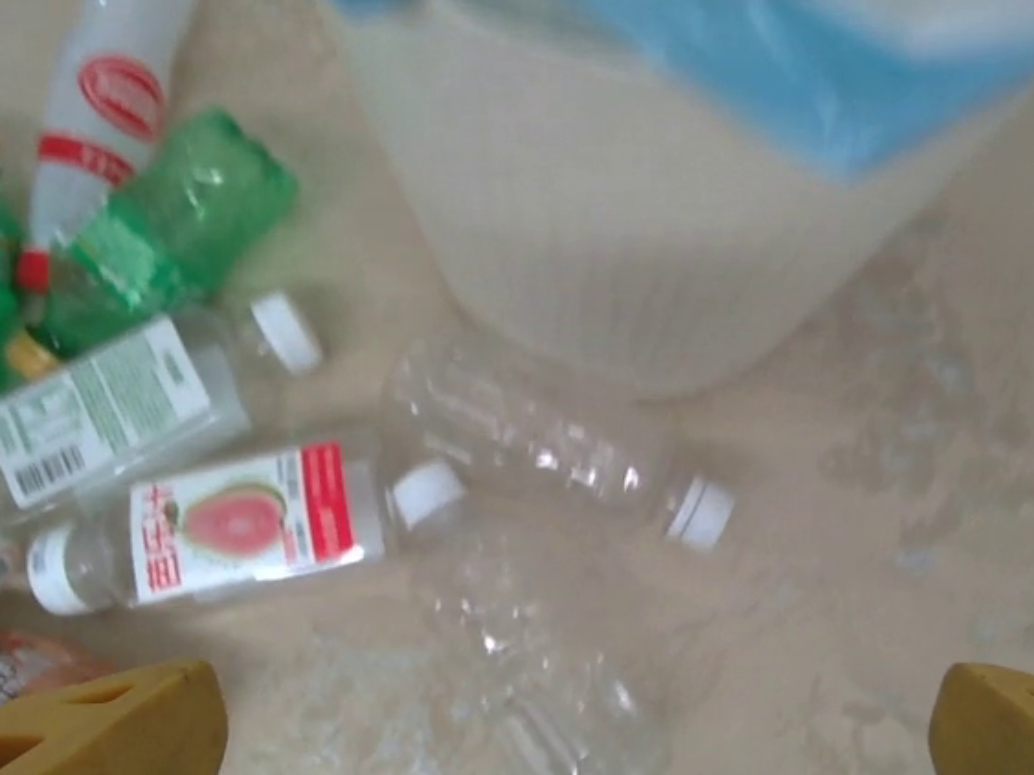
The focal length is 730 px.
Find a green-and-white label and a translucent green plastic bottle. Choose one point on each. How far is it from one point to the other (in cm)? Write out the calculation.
Green-and-white label: pixel (122, 399), depth: about 32.9 cm
Translucent green plastic bottle: pixel (169, 234), depth: about 33.7 cm
Offset in the image plane: about 8.0 cm
Depth offset = 33.7 - 32.9 = 0.8 cm
Straight-line distance = sqrt(offset in the image plane^2 + depth offset^2) = sqrt(8.0^2 + 0.8^2) = 8.0 cm
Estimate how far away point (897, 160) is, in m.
0.16
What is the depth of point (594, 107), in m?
0.15
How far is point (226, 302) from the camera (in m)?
0.38
